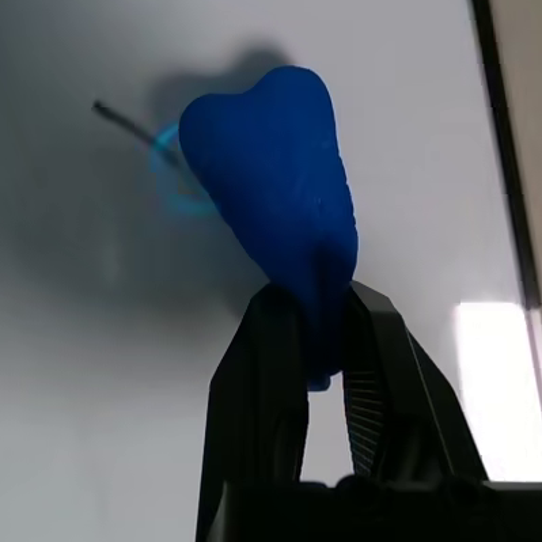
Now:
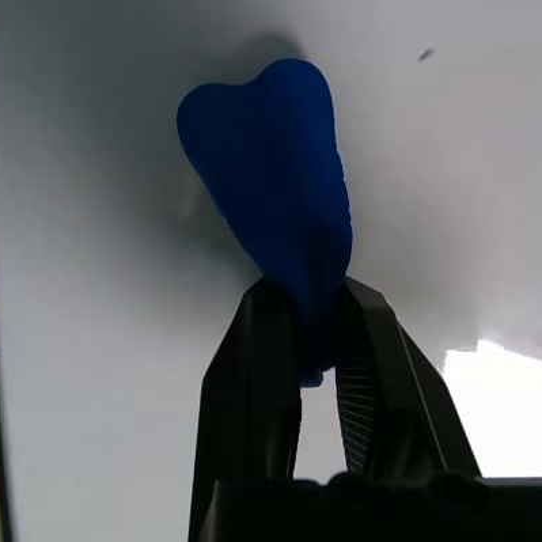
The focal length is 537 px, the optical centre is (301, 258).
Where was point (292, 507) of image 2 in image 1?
on the gripper
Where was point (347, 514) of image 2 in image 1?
on the gripper
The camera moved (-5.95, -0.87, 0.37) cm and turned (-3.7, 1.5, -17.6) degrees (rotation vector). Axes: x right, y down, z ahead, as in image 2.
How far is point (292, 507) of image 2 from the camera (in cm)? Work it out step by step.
Match in image 1: it moves with the camera, so can't triangulate
Depth by eye ~ 6.2 cm
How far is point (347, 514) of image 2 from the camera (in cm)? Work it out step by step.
Match in image 1: it moves with the camera, so can't triangulate
Depth by eye ~ 6.2 cm
